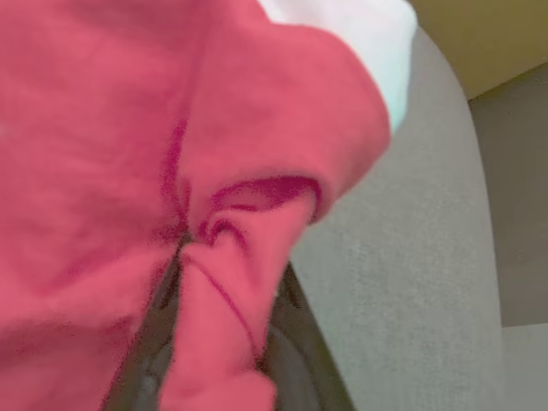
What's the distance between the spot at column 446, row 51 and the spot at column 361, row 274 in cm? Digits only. 31.5
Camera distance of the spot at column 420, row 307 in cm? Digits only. 26.0
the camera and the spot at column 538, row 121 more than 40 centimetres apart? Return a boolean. true
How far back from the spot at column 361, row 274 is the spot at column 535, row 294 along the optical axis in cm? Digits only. 30.4
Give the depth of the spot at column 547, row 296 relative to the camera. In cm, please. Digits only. 54.3
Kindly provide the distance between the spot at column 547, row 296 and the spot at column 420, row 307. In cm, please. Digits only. 35.6
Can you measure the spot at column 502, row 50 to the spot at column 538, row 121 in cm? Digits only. 8.9
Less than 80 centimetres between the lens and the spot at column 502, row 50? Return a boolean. true
